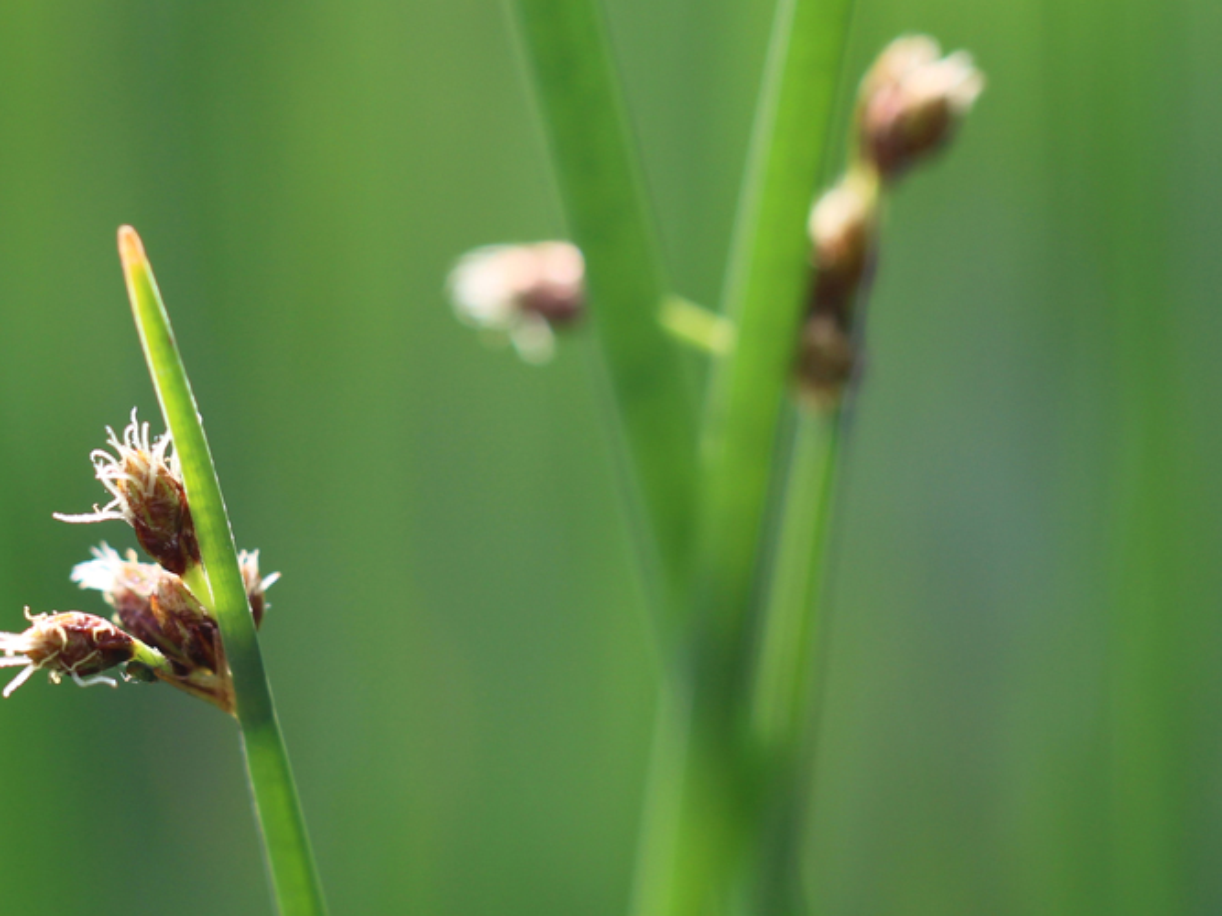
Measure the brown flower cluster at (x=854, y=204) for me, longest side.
roughly 0.6 inches
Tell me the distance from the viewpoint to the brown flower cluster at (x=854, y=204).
roughly 3.5 inches
